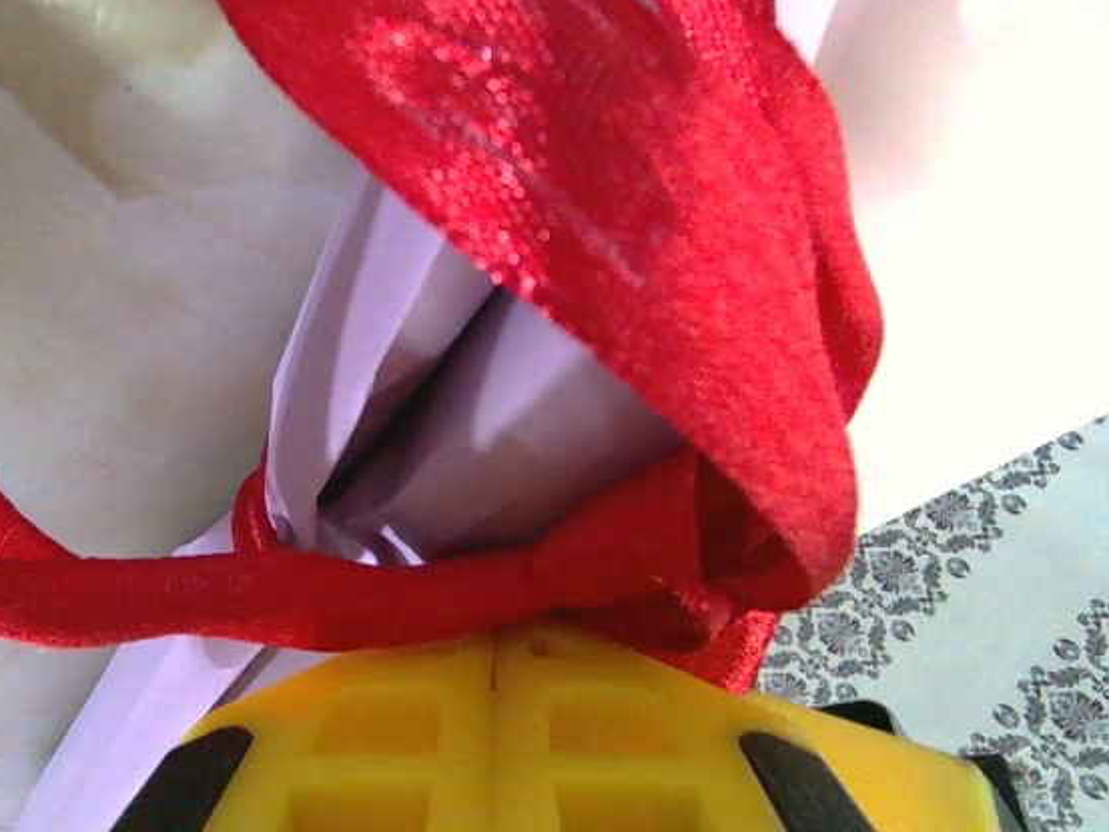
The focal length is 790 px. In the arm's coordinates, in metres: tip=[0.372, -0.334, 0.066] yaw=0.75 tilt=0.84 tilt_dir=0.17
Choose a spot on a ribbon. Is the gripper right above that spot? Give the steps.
Ribbon: pixel (562, 173)
Spot straight below the gripper: (276, 409)
Offset right in the picture ≈ 0.012 m
Offset up in the picture ≈ 0.058 m
Picture right, in the arm's axes = (cos(yaw), sin(yaw)) = (cos(0.75), sin(0.75)) = (0.732, 0.682)
Picture up, in the arm's axes = (-sin(yaw), cos(yaw)) = (-0.682, 0.732)
Move = offset right × picture right + offset up × picture up = 0.012 × (0.732, 0.682) + 0.058 × (-0.682, 0.732) = (-0.031, 0.051) m
Target = tip + move = (0.372, -0.334) + (-0.031, 0.051) = (0.341, -0.283) m
Length of the move = √((-0.031)² + 0.051²) = 0.060 m
Lined up (within 0.02 m)? 0.060 ≥ 0.02, so no
